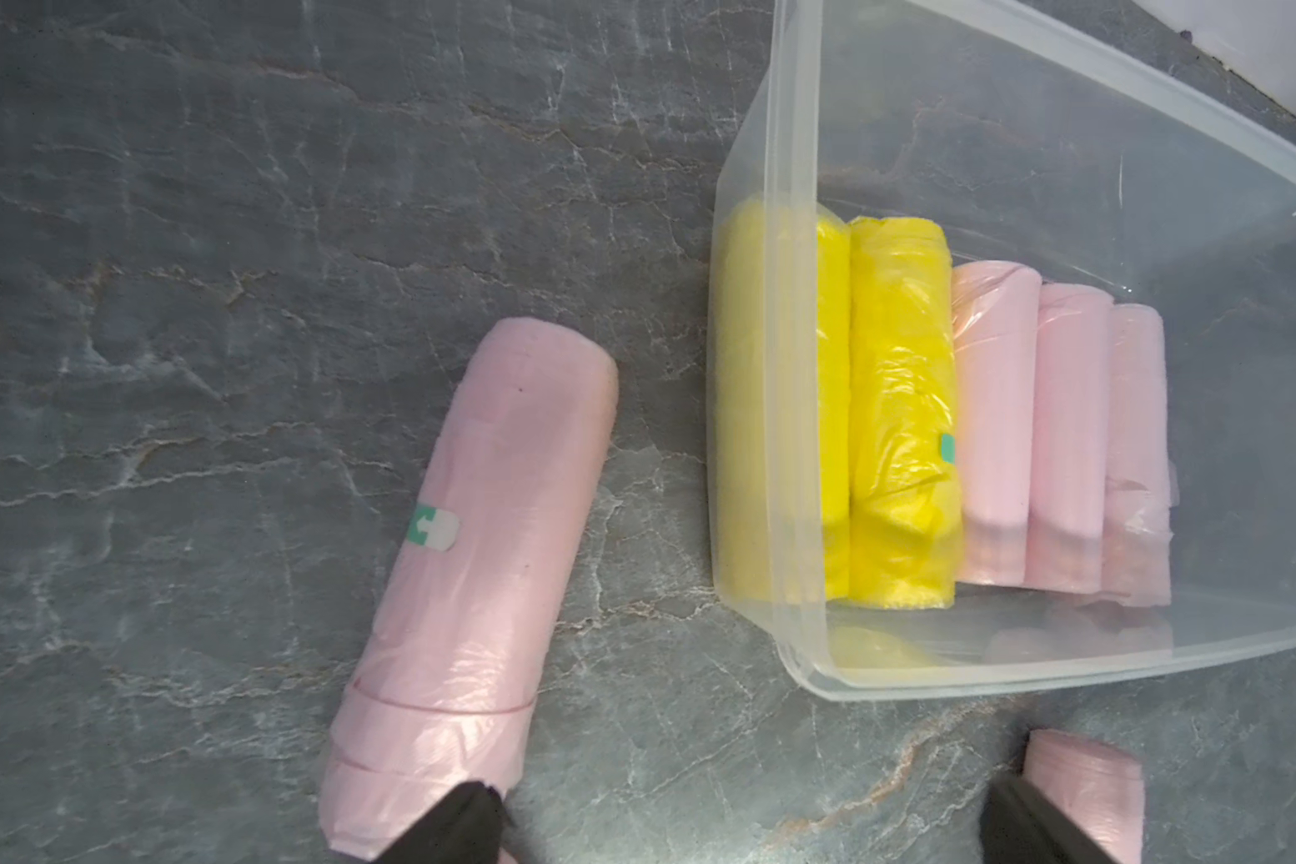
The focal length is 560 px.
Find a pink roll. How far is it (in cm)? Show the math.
Position in the image: (994, 286)
Opposite edges: (984, 583), (998, 261)
Size in pixels = √((998 − 984)² + (583 − 261)²) = 322 px
True size ≈ 12.6 cm
Distance = focal length × true size ÷ size in pixels = 560 × 12.6 ÷ 322 = 21.9 cm
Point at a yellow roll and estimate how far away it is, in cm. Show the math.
Position in the image: (905, 384)
Opposite edges: (905, 608), (907, 219)
Size in pixels = √((907 − 905)² + (608 − 219)²) = 389 px
True size ≈ 13.9 cm
Distance = focal length × true size ÷ size in pixels = 560 × 13.9 ÷ 389 = 20.0 cm
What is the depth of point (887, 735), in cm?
26.0
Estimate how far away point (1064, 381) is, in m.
0.246
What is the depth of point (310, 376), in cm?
18.0
